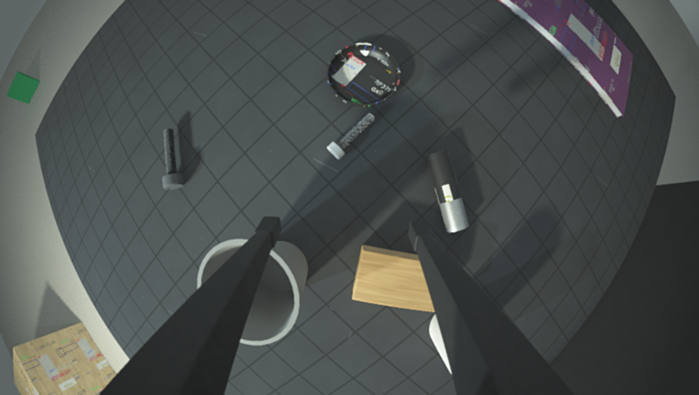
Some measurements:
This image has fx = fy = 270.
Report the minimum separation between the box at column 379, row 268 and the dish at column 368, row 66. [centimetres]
12.3
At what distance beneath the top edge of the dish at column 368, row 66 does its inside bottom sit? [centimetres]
1.1
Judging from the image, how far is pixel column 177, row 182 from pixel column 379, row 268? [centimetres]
20.8
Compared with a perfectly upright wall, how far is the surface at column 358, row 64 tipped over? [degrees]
90
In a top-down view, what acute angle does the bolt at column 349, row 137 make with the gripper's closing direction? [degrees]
46
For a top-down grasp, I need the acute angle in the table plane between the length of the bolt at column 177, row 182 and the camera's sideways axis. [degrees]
76
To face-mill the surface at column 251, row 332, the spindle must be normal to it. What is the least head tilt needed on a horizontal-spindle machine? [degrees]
7
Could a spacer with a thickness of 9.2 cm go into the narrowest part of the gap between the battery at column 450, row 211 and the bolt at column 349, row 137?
no
